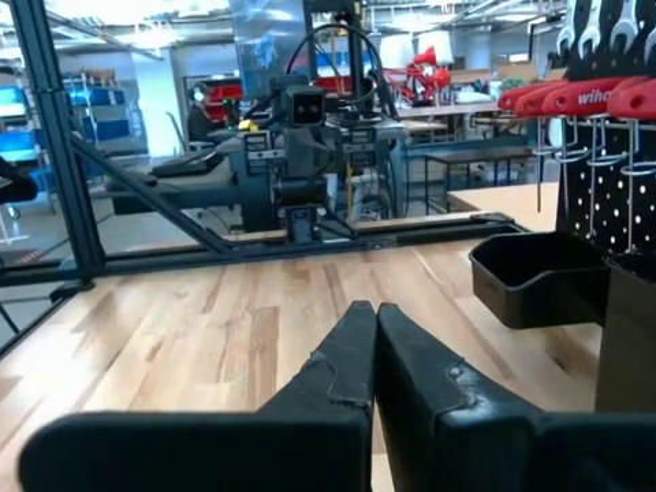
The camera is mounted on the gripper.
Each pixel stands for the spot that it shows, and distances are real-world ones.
I want to know how far the spot at pixel [243, 149] is from the spot at pixel [133, 432].
56.1 centimetres
Tell which is farther away: the spot at pixel [243, 149] or the spot at pixel [133, 432].
the spot at pixel [243, 149]
Is it the case that the spot at pixel [626, 23] lies farther from the camera than the spot at pixel [477, 354]? Answer yes or no.
no
Which of the spot at pixel [574, 448] and the spot at pixel [477, 282] is at the front, depth-wise?
the spot at pixel [574, 448]
Depth estimate for the spot at pixel [250, 313], please.
57.4 centimetres
Q: distance between the spot at pixel [477, 354] and the spot at pixel [477, 282]?
7.6 centimetres
I need the actual distance from the spot at pixel [574, 448] to the spot at pixel [250, 313], not the on-screen one.
55.7 centimetres
